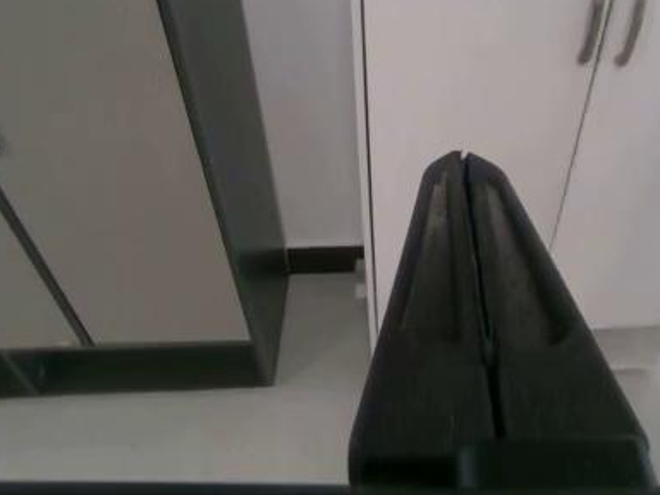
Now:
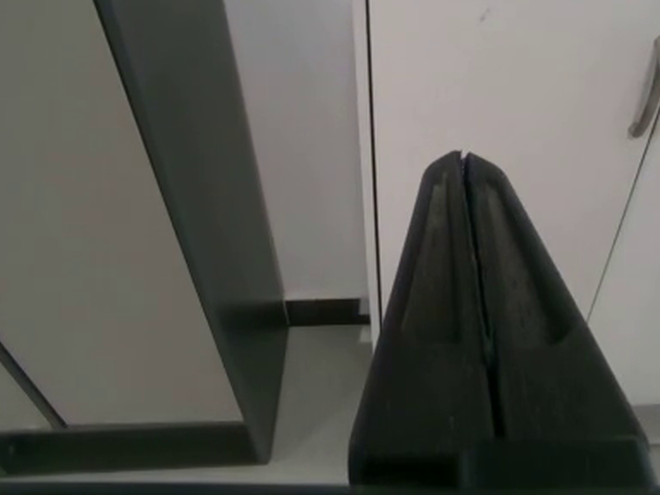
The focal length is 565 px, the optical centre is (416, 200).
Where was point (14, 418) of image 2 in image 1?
[49, 335]
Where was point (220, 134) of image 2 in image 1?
[233, 78]
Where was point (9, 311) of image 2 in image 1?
[51, 227]
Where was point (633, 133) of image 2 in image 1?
[580, 60]
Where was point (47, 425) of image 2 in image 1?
[77, 342]
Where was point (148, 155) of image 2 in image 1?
[178, 77]
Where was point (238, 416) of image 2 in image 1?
[246, 336]
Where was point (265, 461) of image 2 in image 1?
[271, 383]
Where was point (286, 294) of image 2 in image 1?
[287, 242]
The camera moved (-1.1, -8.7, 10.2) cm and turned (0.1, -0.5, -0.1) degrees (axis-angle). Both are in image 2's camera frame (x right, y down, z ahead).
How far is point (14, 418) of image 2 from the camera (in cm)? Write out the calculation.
In image 1: (49, 335)
Lens distortion: small
With the camera's turn undone = (49, 335) rotated by (-0.1, 0.5, 0.1) degrees = (56, 335)
Shift in y = 335 - 418 = -83 px
Pixels from centre = 335 - 200 = 135 px
Depth = (focal length * move down - pixels from centre * move ahead) / shift = (565 * (-8.7) - 135 * 10.2) / (-83) = (-4915.5 - 1377) / (-83) = -6292.5 / (-83) = 75.8 cm
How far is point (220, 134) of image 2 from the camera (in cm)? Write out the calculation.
In image 1: (233, 78)
Lens distortion: small
With the camera's turn undone = (233, 78) rotated by (-0.1, 0.5, 0.1) degrees = (239, 79)
Shift in y = 79 - 134 = -55 px
Pixels from centre = 79 - 200 = -121 px
Depth = (focal length * move down - pixels from centre * move ahead) / shift = (565 * (-8.7) - (-121) * 10.2) / (-55) = (-4915.5 - (-1234.2)) / (-55) = -3681.3 / (-55) = 66.9 cm
